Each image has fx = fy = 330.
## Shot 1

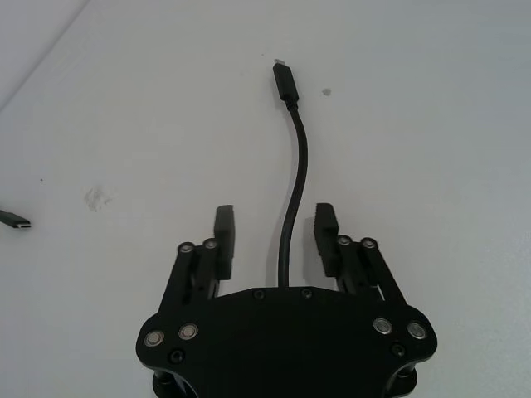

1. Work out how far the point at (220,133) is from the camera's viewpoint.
24.2 cm
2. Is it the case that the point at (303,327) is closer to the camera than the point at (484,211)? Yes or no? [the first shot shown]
yes
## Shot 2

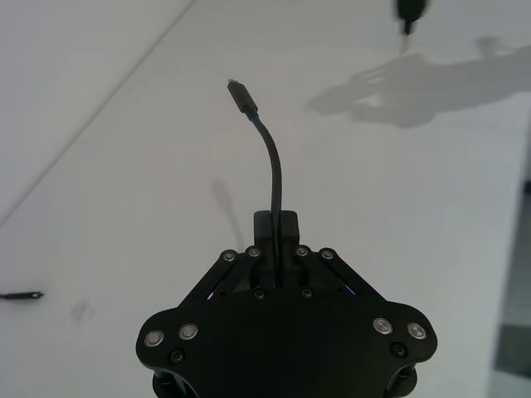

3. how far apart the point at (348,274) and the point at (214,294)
5.6 cm
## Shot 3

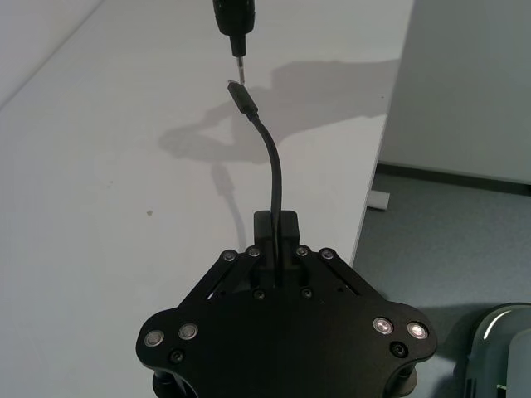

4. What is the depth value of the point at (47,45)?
50.3 cm
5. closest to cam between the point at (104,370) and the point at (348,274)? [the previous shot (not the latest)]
the point at (348,274)
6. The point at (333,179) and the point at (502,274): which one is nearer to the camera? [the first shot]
the point at (502,274)
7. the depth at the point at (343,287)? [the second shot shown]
13.2 cm
